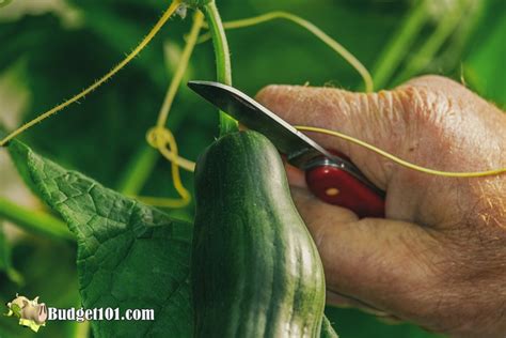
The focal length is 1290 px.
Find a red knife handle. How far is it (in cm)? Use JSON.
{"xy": [344, 190], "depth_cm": 55.9}
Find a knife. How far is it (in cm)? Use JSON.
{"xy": [299, 152], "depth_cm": 54.3}
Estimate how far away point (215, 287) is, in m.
0.449
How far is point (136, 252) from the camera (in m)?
0.518
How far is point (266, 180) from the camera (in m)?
0.473
